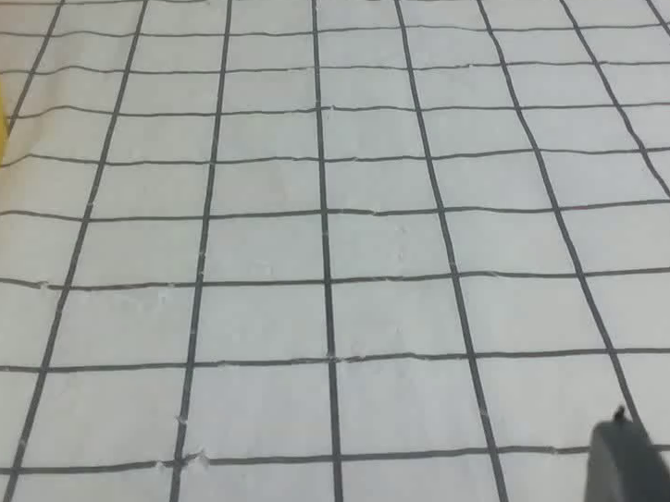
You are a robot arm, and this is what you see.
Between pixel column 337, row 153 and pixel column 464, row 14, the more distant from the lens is pixel column 464, row 14.
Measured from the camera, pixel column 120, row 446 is twenty-six centimetres away.
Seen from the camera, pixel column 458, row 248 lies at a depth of thirty-three centimetres.
